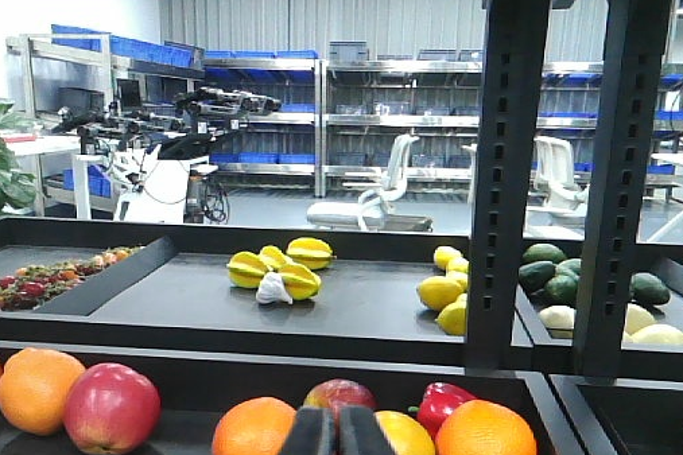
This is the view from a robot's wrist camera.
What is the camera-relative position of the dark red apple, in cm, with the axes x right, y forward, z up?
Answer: (-22.0, 67.3, -11.6)
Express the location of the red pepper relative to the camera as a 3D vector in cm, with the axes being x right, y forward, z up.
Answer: (11.5, 70.6, -11.5)
